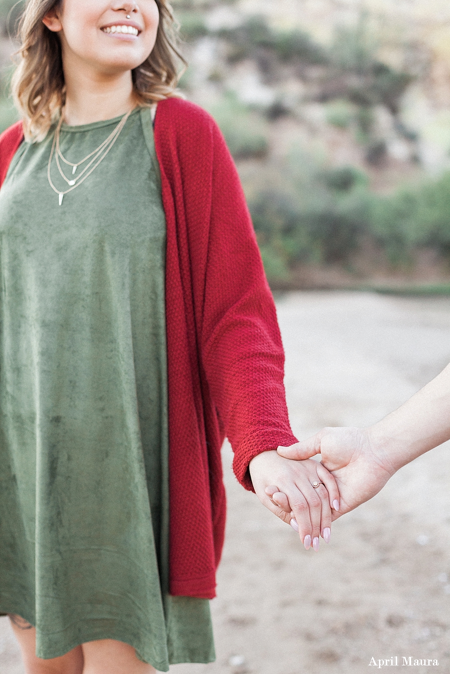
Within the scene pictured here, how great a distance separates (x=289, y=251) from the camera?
11.2 metres

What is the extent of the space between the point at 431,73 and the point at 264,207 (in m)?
6.13

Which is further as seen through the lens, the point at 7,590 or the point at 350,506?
the point at 7,590

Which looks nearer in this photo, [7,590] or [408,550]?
[7,590]

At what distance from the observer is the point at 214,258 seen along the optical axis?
119 cm

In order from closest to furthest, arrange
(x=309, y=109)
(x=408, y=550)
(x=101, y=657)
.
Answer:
(x=101, y=657)
(x=408, y=550)
(x=309, y=109)

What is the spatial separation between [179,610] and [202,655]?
0.34 feet

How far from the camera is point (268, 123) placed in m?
13.1

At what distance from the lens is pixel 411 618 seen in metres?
2.35

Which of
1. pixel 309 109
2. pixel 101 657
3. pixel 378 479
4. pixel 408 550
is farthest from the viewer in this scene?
pixel 309 109

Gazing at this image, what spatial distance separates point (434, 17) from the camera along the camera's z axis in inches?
558

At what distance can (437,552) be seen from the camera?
2.80 metres

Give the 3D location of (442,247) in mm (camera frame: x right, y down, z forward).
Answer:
(3891, -1606, 11375)

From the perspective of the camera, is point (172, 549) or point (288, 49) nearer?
point (172, 549)

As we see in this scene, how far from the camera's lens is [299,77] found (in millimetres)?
14156

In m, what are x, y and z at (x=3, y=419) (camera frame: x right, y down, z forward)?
(-0.47, 0.18, 1.34)

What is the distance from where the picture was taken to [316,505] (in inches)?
43.1

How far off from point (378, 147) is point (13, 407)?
13251mm

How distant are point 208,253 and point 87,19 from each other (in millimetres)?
490

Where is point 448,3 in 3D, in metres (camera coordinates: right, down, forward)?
(4.86, -7.26, 13.83)

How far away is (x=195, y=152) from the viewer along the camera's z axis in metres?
1.19

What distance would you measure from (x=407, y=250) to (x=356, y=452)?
10799 millimetres

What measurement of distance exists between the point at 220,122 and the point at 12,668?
1136cm
